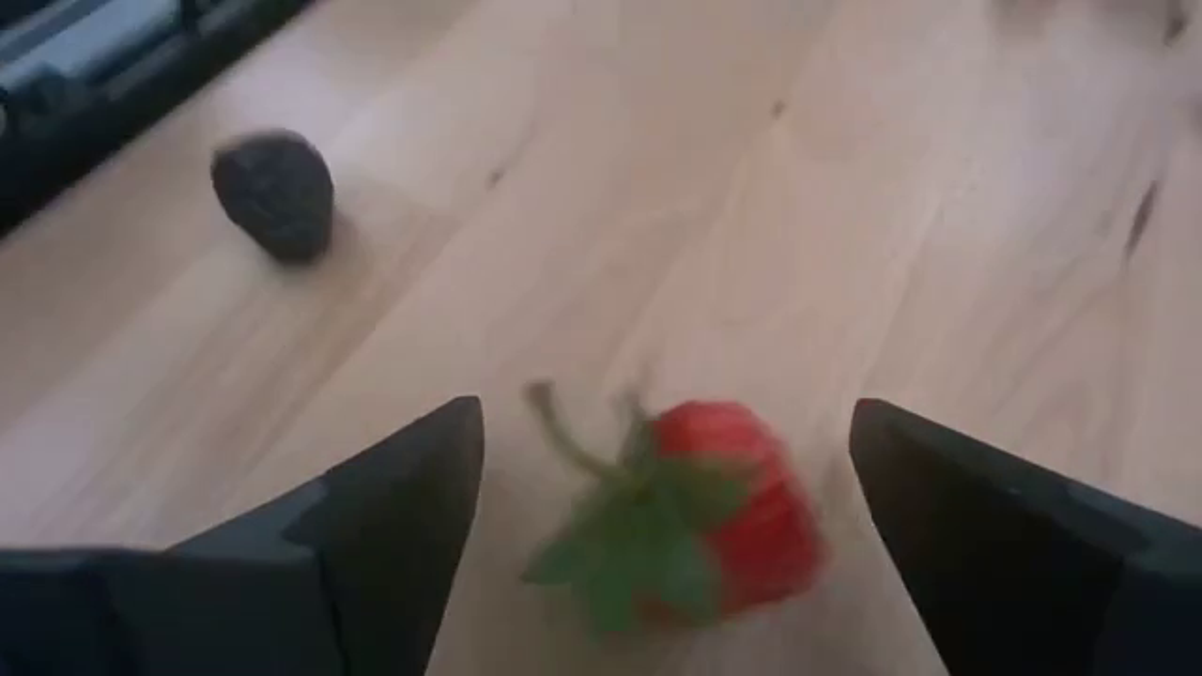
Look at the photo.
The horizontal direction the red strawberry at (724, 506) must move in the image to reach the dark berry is left.
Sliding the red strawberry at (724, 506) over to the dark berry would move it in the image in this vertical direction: up.
